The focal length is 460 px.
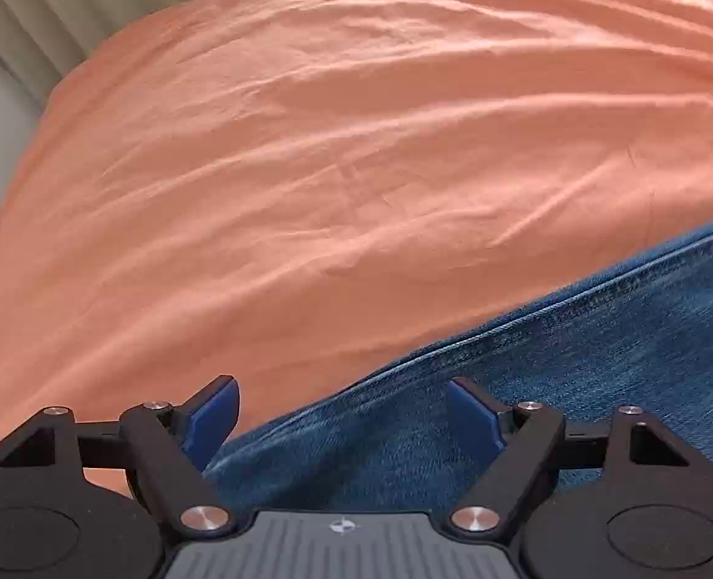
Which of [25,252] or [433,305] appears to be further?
[25,252]

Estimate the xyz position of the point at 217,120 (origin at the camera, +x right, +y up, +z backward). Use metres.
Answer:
(-0.143, 0.173, -0.439)

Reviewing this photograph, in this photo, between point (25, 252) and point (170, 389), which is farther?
point (25, 252)

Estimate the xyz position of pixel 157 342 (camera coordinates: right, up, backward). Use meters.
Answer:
(-0.142, -0.039, -0.309)

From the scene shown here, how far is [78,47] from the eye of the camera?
4.164 feet

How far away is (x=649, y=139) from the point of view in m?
0.282

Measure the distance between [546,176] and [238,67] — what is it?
38.8cm

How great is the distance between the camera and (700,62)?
0.299m

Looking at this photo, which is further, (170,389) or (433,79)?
(433,79)

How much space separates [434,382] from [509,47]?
0.327m

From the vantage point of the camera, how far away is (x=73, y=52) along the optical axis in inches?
50.28

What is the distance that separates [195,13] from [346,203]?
0.636 m

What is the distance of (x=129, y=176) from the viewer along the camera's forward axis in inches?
17.32

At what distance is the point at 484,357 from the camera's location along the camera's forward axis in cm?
20.6

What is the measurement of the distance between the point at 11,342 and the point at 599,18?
0.686 metres

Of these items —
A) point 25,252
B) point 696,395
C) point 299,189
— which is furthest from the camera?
point 25,252

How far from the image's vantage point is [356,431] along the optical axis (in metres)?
0.194

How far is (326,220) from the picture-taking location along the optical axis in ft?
1.048

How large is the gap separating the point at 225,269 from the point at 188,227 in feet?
0.228

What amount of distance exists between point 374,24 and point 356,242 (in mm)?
307

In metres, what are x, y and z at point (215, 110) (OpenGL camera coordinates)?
(-0.151, 0.190, -0.452)

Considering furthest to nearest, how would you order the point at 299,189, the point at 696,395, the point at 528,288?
the point at 299,189
the point at 528,288
the point at 696,395

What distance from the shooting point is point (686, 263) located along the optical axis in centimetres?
20.2
